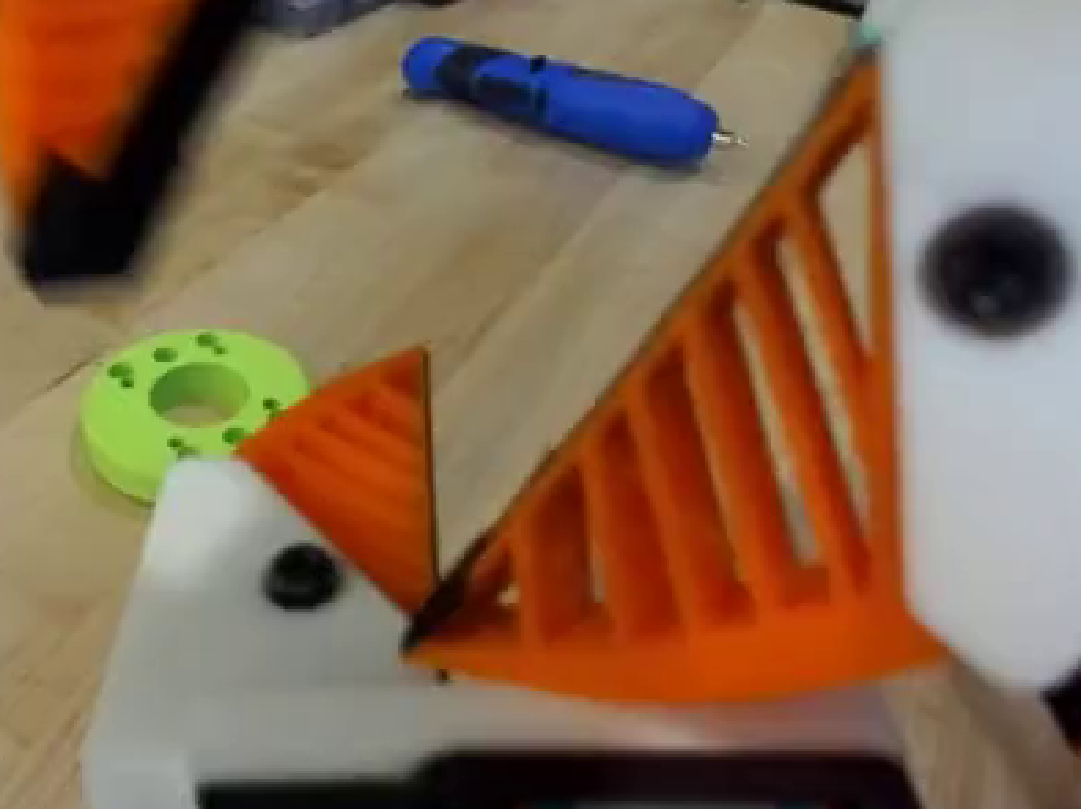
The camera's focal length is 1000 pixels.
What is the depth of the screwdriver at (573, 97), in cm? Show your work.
Real span ≈ 4.1 cm
Edge pixels: (563, 135), (582, 69)
Span in the image = √((582 − 563)² + (135 − 69)²) = 69 px
Distance from the camera = focal length × real span / span in the image = 1000 × 4.1 / 69 = 59.4 cm
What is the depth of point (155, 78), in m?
0.167
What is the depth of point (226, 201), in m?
0.541
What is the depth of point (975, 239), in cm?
8.6
